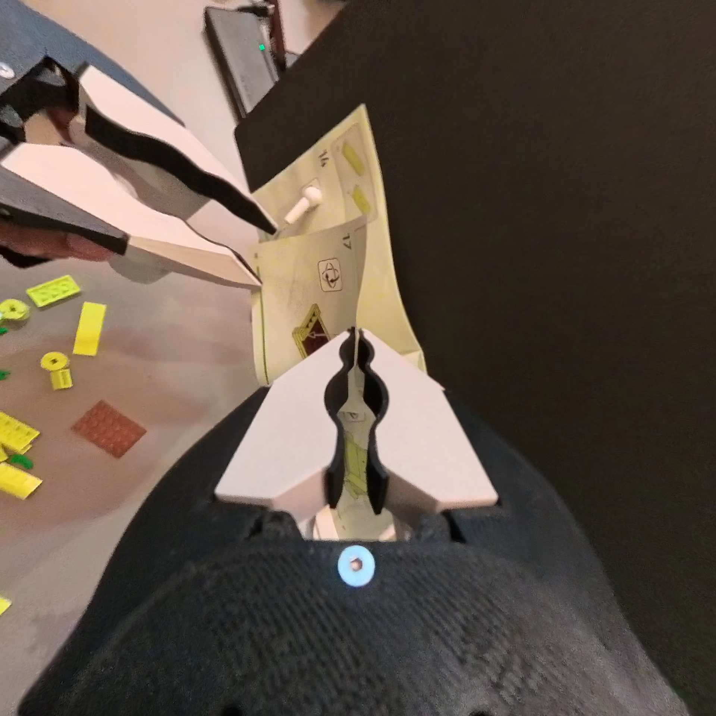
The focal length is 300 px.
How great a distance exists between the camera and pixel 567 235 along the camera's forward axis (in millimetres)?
114

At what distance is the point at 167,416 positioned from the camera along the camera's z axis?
0.307m

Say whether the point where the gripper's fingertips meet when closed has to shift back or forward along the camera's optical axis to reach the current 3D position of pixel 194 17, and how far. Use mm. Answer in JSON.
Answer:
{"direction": "forward", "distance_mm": 182}

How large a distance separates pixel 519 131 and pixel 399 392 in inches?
4.48

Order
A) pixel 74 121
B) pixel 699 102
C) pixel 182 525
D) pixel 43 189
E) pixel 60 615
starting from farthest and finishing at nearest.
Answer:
1. pixel 60 615
2. pixel 74 121
3. pixel 43 189
4. pixel 699 102
5. pixel 182 525

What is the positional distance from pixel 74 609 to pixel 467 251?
426 millimetres

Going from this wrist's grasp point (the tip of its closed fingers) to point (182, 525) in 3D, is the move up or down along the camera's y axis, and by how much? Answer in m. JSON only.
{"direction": "down", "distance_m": 0.047}

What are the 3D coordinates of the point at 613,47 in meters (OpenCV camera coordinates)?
(0.084, -0.102, 0.099)

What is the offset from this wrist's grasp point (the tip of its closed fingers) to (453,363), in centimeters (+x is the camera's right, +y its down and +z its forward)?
(4.8, 1.7, -0.2)

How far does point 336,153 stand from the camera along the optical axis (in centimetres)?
17.1

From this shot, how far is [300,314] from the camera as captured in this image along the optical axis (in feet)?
0.566

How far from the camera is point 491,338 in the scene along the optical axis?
13.7cm

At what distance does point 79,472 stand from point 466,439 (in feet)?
1.158

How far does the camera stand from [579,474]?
0.409ft

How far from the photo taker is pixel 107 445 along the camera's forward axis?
0.281m

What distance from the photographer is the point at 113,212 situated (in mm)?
125

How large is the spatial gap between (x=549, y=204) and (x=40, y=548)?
0.437 m

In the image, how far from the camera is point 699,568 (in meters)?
0.106

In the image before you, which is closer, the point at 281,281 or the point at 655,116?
the point at 655,116

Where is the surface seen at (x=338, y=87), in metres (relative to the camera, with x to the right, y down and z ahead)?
(-0.011, -0.147, 0.163)

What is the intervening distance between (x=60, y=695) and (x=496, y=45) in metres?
0.208

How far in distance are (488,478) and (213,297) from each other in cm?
33.9

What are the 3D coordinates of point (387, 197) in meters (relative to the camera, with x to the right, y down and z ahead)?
(0.015, -0.084, 0.156)

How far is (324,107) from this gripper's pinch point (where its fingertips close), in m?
0.130

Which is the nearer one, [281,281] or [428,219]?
[428,219]

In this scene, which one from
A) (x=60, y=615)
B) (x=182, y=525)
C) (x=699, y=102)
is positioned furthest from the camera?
(x=60, y=615)

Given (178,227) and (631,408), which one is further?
(178,227)
